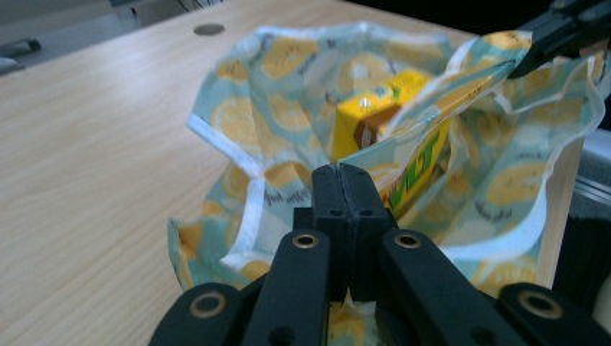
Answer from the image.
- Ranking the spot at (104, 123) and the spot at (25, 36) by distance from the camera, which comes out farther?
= spot at (25, 36)
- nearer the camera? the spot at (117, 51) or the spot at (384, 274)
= spot at (384, 274)
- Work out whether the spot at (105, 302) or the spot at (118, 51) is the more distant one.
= spot at (118, 51)
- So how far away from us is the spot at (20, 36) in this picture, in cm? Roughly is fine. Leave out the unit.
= 112
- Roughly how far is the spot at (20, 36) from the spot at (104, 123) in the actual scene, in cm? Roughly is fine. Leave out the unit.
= 121
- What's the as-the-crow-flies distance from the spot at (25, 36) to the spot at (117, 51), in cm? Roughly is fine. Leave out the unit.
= 106
